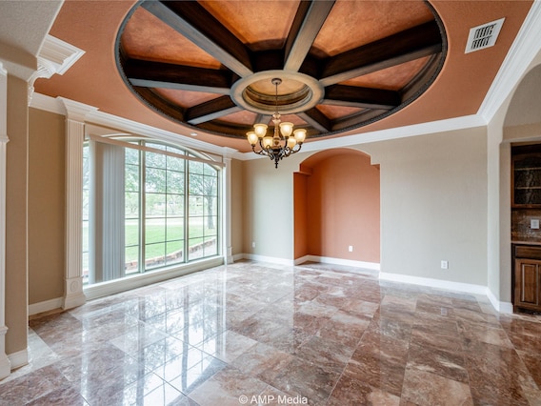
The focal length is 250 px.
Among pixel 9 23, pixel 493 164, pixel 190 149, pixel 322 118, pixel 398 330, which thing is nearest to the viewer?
pixel 9 23

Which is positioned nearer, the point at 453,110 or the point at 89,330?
the point at 89,330

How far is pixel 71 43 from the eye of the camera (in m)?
2.16

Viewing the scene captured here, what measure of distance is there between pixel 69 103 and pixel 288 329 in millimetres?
3978

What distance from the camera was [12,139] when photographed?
214 centimetres

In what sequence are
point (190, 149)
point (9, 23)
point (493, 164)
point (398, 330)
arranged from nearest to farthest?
point (9, 23)
point (398, 330)
point (493, 164)
point (190, 149)

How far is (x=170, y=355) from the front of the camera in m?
2.34

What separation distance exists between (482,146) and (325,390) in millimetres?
4114

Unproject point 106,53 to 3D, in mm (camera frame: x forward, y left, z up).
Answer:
(2306, 1496, 1357)

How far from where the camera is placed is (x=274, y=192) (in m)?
6.15

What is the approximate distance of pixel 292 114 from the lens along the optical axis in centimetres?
394

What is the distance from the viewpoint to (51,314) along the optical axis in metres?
3.24

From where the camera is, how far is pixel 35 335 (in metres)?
2.68

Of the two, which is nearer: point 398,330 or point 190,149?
point 398,330

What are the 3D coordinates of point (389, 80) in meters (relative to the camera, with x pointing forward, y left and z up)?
(3.17, -1.51, 1.55)

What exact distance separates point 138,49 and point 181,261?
389 centimetres

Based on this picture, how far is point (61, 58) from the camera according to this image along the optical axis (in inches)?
89.8

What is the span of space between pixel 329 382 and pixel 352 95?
3217 millimetres

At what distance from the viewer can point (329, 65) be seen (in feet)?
9.01

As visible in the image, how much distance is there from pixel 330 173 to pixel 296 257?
2192 millimetres

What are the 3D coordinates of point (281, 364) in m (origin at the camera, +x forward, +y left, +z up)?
(2.19, -0.10, -1.41)

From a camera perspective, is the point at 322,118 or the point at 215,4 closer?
the point at 215,4

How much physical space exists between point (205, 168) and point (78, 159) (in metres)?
2.58
